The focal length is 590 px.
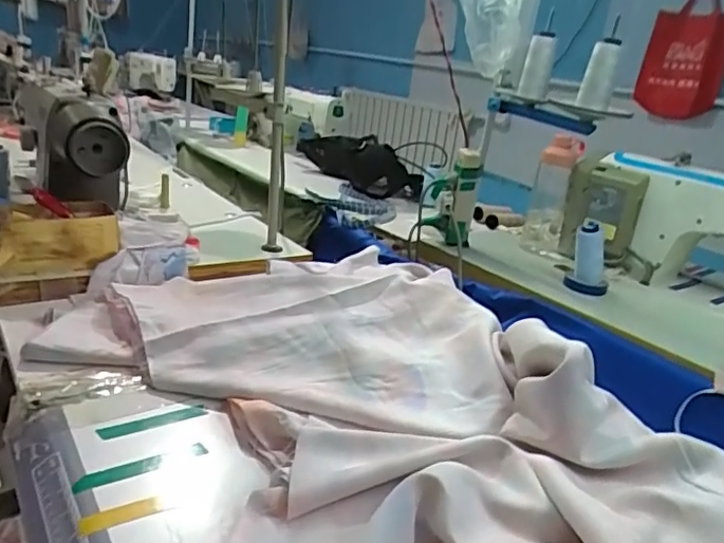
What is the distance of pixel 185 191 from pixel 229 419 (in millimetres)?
1005

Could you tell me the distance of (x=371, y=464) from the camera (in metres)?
0.506

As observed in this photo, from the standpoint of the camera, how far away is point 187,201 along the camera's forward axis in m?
1.410

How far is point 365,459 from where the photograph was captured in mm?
511

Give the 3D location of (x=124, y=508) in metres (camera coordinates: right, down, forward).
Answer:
(-0.184, 0.183, 0.456)

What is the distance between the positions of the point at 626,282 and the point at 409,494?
2.820ft

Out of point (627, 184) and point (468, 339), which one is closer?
point (468, 339)

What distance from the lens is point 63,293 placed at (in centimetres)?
82.7

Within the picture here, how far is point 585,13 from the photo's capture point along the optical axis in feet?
3.190

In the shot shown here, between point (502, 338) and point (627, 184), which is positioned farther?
point (627, 184)

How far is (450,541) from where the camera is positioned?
434mm

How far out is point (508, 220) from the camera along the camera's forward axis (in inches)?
58.18

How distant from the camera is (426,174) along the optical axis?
1589 millimetres

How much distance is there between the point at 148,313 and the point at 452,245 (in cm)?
66.1

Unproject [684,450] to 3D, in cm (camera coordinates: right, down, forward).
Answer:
(30.4, 16.9, 55.7)

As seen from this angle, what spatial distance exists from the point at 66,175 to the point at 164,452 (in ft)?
1.933

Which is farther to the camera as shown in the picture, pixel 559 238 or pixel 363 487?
pixel 559 238

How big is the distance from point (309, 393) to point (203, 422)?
0.357ft

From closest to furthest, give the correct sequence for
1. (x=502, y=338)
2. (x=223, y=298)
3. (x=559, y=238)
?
1. (x=502, y=338)
2. (x=223, y=298)
3. (x=559, y=238)

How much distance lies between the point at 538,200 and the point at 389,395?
2.646ft

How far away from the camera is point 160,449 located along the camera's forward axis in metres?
0.535

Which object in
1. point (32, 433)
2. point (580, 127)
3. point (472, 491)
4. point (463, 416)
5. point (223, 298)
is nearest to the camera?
point (472, 491)

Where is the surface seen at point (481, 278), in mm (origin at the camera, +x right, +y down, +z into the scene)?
(231, 13, 1141)
